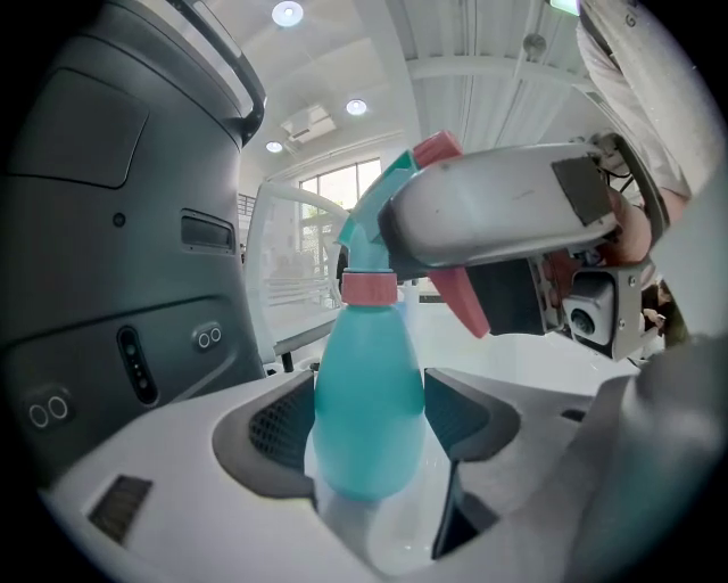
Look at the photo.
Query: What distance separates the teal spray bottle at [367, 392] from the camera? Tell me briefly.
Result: About 9.0 cm from the camera.
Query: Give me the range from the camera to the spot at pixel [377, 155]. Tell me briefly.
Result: That's 427.5 cm.
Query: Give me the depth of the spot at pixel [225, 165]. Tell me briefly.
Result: About 22.7 cm.
